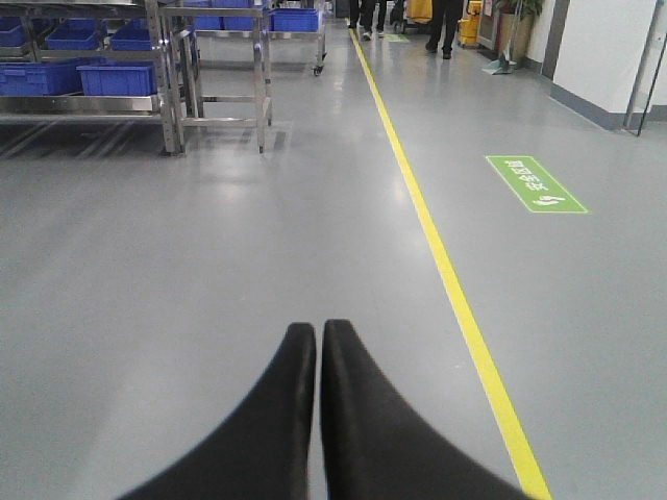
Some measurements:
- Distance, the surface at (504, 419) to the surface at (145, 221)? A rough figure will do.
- 1.6m
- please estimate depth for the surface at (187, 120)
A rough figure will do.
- 2.9m
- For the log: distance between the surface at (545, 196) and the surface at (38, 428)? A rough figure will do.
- 2.2m
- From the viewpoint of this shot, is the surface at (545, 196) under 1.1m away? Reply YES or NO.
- NO
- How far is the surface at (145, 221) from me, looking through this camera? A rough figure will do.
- 2.2m
